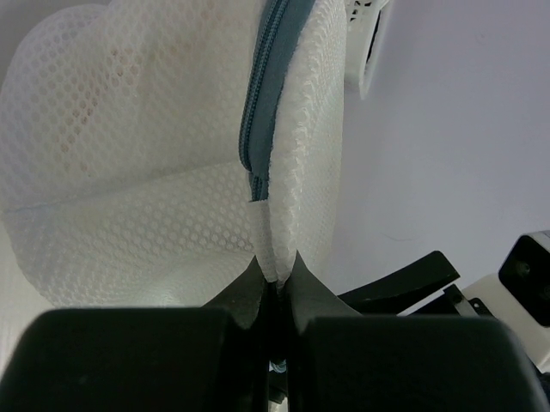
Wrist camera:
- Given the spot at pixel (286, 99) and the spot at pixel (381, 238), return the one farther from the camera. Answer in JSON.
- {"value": "spot at pixel (381, 238)"}
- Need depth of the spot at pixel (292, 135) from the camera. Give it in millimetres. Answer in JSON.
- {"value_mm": 104}
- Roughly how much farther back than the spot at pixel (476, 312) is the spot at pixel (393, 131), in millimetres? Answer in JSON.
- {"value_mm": 450}
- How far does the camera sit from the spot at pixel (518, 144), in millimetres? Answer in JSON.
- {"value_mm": 602}
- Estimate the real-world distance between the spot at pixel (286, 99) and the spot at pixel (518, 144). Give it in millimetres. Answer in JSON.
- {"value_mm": 659}
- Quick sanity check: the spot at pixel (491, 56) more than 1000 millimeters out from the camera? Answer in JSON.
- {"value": false}
